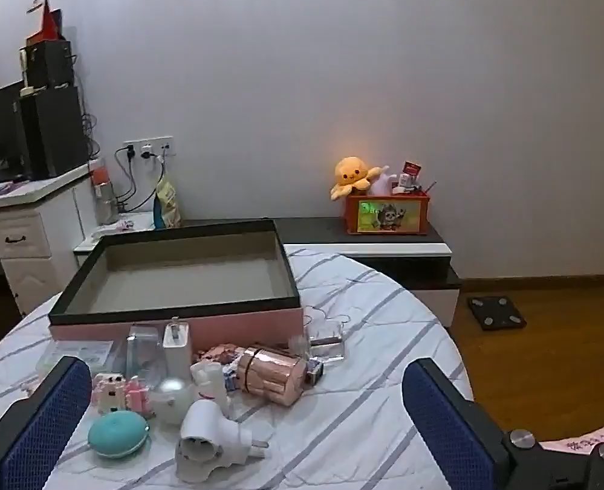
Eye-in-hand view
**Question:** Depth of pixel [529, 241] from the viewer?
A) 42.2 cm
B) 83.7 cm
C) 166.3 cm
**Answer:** C

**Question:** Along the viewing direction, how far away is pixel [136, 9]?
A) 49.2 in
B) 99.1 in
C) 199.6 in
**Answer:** A

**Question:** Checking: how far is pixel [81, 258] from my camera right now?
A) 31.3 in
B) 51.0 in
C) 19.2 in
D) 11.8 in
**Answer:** B

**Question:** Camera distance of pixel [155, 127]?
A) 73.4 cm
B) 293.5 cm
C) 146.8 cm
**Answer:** C

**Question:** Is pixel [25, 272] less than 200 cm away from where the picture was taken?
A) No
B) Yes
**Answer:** B

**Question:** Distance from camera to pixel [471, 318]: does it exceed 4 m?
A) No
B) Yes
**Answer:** A

